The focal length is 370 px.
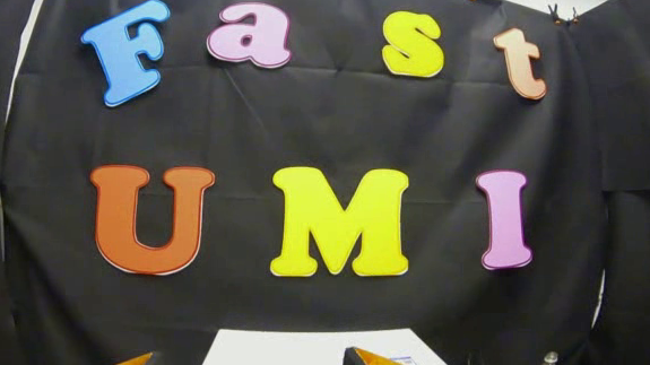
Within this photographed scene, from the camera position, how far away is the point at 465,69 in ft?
3.154

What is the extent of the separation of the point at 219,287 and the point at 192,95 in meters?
0.542

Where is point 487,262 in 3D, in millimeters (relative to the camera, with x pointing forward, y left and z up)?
(871, -441, -231)

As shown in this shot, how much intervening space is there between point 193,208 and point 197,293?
230 mm

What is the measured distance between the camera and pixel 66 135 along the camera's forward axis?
72.8cm

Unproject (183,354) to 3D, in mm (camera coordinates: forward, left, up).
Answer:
(723, 323, -469)

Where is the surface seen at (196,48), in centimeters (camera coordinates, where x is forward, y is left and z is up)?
(84.8, 32.4, 41.0)

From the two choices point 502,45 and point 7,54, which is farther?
point 502,45

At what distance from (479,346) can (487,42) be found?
1001mm

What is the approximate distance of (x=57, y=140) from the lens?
28.13 inches

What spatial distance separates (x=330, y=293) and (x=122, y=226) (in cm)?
53.5

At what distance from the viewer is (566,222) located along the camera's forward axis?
86.9cm

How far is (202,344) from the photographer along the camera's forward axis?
742mm

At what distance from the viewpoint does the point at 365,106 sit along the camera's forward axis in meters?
0.903

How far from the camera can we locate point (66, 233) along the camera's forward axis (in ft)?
2.265

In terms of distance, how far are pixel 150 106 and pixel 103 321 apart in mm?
623

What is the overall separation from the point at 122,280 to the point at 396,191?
2.346 feet

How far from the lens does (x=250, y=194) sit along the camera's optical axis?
2.736 ft

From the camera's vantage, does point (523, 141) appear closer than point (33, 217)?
No

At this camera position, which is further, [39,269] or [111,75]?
[111,75]

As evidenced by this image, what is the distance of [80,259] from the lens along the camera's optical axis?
0.693 m
